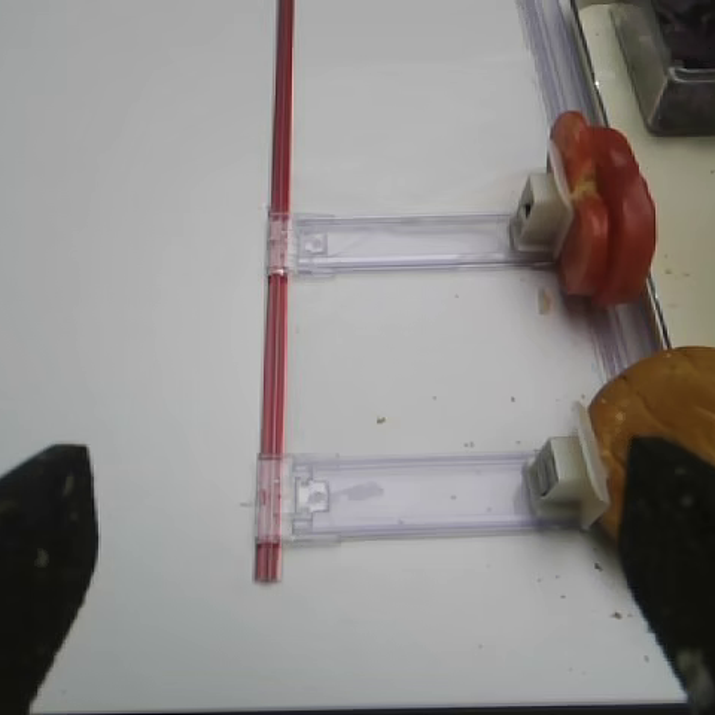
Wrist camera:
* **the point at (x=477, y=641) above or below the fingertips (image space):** Below
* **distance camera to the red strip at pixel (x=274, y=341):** 32.9 cm
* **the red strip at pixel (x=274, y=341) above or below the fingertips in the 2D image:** Above
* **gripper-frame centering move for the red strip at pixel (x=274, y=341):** Left: 3.5 cm and down: 5.7 cm
